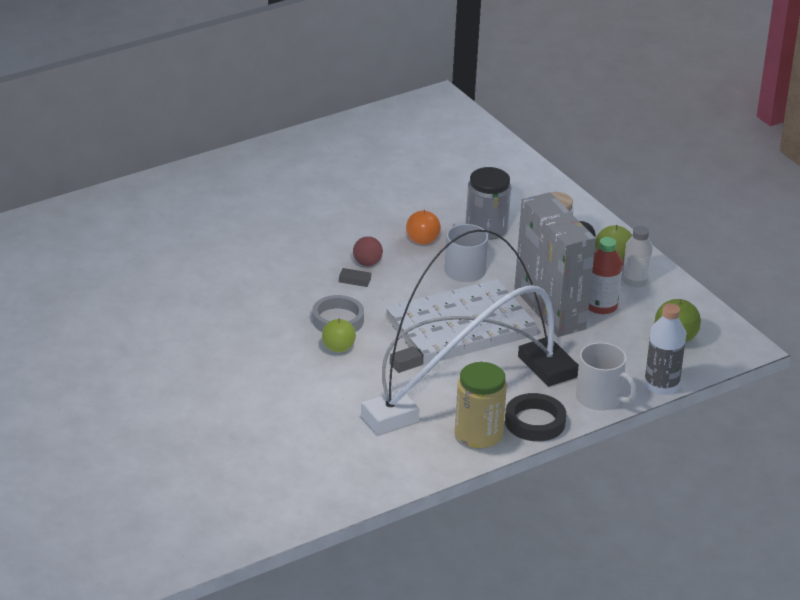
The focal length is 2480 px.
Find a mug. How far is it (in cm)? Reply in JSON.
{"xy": [603, 377], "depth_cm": 432.3}
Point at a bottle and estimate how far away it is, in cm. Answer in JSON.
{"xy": [665, 352], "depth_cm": 435.5}
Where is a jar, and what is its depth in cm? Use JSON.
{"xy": [480, 405], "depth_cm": 420.4}
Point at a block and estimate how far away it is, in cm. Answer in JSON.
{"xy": [406, 359], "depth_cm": 442.6}
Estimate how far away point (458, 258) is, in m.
4.642
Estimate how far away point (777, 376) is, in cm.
562.7
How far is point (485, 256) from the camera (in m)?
4.663
